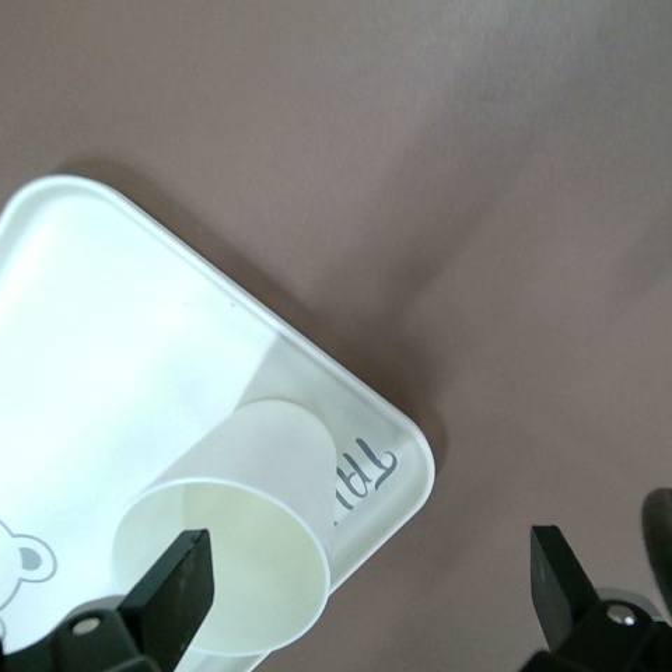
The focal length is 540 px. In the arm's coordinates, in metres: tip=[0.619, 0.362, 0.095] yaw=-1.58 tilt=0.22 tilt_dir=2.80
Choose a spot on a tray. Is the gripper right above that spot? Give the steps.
Tray: pixel (97, 350)
Where the gripper would land: (394, 407)
Gap right in the image: about -0.138 m
Gap up in the image: about 0.026 m
Image right, in the arm's axes = (cos(yaw), sin(yaw)) = (cos(-1.58), sin(-1.58)) = (-0.009, -1.000)
Image up, in the arm's axes = (-sin(yaw), cos(yaw)) = (1.000, -0.009)
Move = gap right * image right + gap up * image up = -0.138 * (-0.009, -1.000) + 0.026 * (1.000, -0.009) = (0.027, 0.138) m
Goal = tip + move = (0.619, 0.362) + (0.027, 0.138) = (0.646, 0.500) m
Distance to move = sqrt(0.027^2 + 0.138^2) = 0.141 m
Lined up (within 0.02 m)? 0.141 >= 0.02, so no
